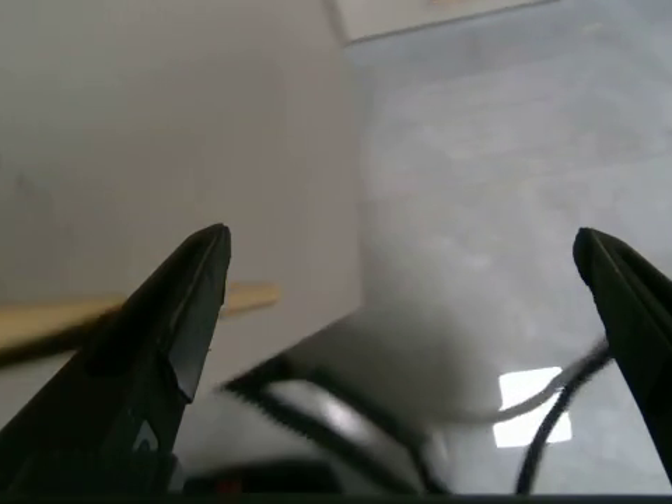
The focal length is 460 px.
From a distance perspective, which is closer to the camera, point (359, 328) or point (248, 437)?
point (248, 437)

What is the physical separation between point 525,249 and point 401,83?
33.1 cm

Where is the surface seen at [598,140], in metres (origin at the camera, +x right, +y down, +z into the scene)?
(0.403, -0.171, 0.669)

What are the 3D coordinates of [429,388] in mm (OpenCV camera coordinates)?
(150, 218, 721)

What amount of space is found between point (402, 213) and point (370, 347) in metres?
0.223

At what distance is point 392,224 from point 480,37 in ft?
1.067

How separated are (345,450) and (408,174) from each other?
425 millimetres

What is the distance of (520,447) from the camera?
68.5 cm

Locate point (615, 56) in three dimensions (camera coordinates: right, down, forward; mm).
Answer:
(423, -296, 656)

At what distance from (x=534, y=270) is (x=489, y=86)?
29.8cm

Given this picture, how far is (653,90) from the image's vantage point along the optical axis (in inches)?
25.44

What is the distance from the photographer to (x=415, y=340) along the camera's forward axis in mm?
725

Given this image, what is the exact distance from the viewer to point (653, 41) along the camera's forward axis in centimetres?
64.4

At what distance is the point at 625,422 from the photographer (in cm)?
64.5

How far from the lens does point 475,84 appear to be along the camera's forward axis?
0.702 meters

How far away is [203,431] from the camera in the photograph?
0.536m

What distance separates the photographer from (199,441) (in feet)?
1.763

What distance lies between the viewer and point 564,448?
0.666 m

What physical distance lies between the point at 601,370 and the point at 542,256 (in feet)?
0.627

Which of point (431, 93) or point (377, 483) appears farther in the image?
point (431, 93)

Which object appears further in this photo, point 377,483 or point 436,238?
point 436,238
